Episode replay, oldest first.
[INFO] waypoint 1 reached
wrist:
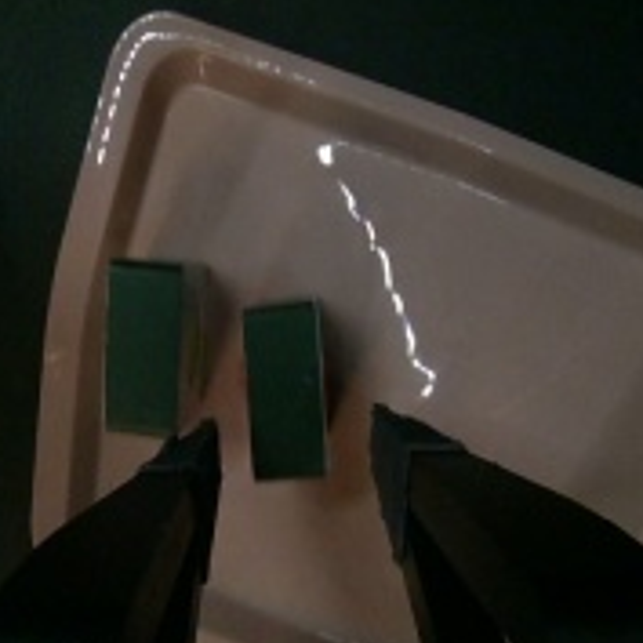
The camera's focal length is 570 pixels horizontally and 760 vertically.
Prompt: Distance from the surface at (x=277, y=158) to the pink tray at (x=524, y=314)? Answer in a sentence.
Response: Going straight from the pink tray at (x=524, y=314) to the surface at (x=277, y=158) covers 3.5 in.

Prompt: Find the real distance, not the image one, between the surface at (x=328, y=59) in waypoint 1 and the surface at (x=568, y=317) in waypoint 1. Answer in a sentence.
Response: The actual distance between the surface at (x=328, y=59) in waypoint 1 and the surface at (x=568, y=317) in waypoint 1 is close to 3.9 in.

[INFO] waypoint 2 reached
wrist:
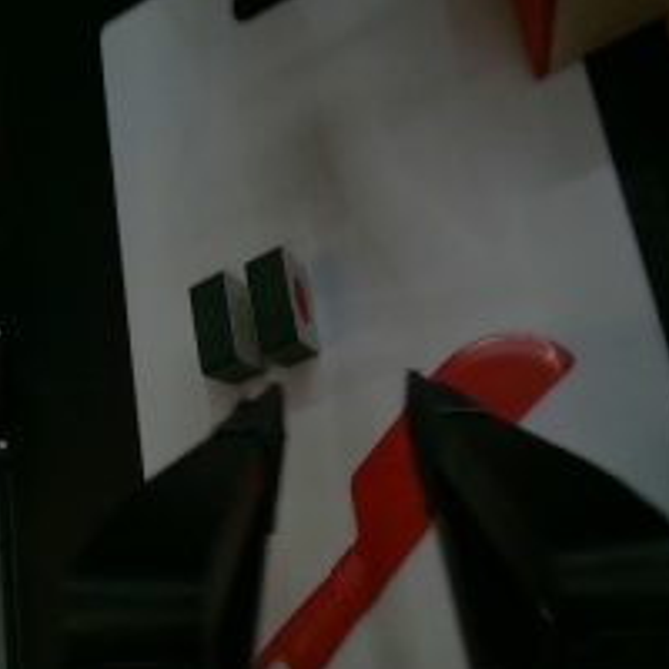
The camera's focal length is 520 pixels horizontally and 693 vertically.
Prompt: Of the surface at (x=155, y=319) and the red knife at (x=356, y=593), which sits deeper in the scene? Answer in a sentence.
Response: Of the surface at (x=155, y=319) and the red knife at (x=356, y=593), the camera is farther from the surface at (x=155, y=319).

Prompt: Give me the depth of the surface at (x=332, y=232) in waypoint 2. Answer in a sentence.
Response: The depth of the surface at (x=332, y=232) in waypoint 2 is 11.3 in.

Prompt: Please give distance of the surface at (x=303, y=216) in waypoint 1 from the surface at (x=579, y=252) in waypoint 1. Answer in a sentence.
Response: The distance of the surface at (x=303, y=216) in waypoint 1 from the surface at (x=579, y=252) in waypoint 1 is about 3.5 in.

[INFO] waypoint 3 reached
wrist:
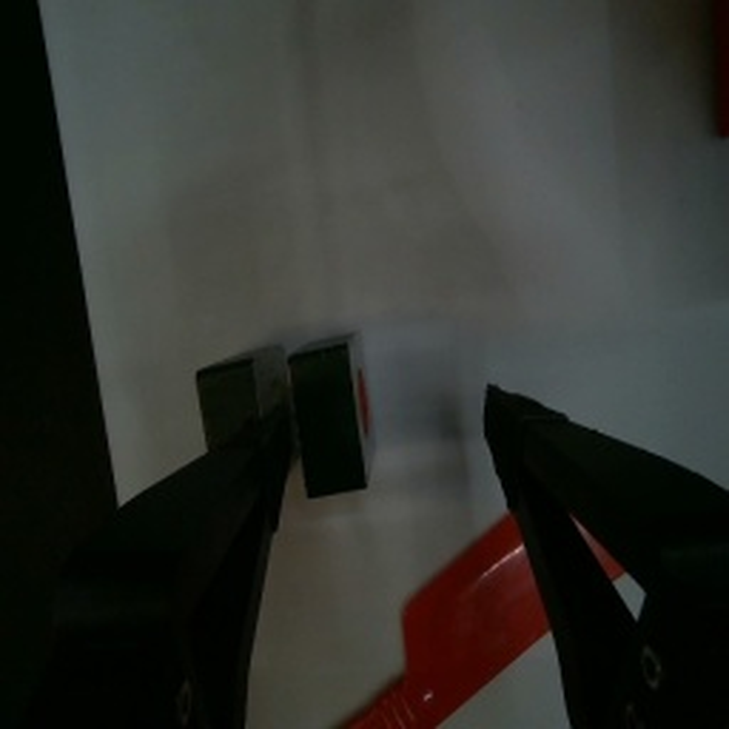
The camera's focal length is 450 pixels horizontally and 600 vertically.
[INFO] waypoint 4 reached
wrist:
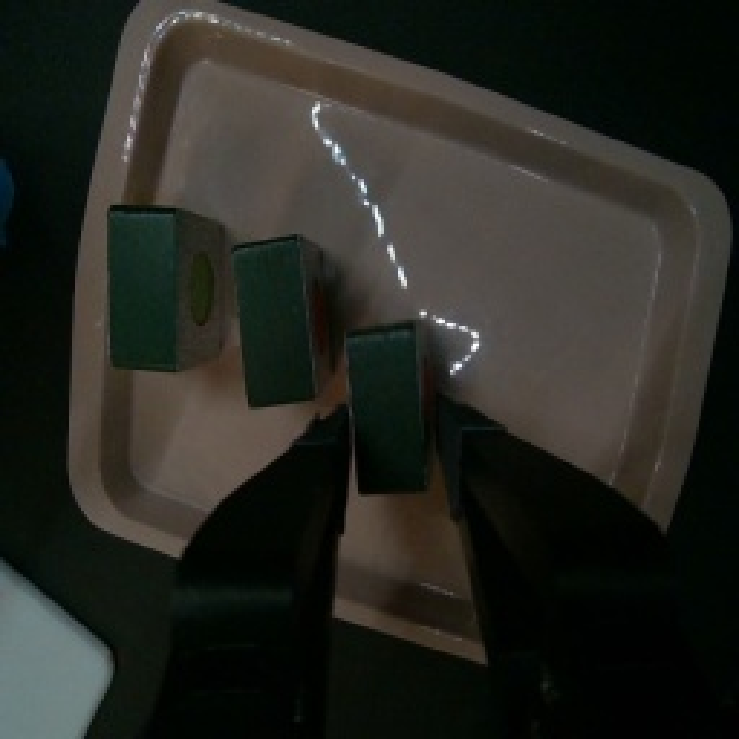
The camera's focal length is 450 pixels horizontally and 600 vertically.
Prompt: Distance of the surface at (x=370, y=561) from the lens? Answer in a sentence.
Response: The range from the camera to the surface at (x=370, y=561) is 6.9 in.

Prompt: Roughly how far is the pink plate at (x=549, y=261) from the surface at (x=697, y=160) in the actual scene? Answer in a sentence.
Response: The vector from the pink plate at (x=549, y=261) to the surface at (x=697, y=160) has a length of 2.2 in.

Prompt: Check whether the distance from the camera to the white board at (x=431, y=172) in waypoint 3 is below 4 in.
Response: No.

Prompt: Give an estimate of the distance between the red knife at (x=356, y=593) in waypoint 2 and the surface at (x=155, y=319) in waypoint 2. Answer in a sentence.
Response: The real-world distance between the red knife at (x=356, y=593) in waypoint 2 and the surface at (x=155, y=319) in waypoint 2 is approximately 6.5 in.

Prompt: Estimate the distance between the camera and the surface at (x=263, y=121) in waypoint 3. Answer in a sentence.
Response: From where the picture was taken, the surface at (x=263, y=121) in waypoint 3 is about 6.8 in away.

